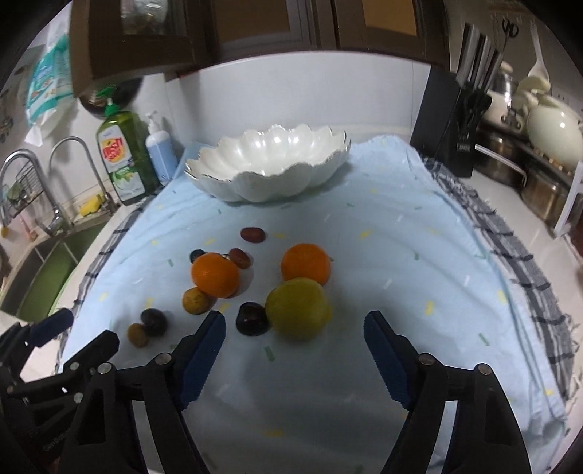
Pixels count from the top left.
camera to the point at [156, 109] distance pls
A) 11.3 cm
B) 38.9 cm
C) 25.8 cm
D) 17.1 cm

B

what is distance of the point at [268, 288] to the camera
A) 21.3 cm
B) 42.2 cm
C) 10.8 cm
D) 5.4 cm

A

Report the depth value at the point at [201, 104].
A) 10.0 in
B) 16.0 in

B

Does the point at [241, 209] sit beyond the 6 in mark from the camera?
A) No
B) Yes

B

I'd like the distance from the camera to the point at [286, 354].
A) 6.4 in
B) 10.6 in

A

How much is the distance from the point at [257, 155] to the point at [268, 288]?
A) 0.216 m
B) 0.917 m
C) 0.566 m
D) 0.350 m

D

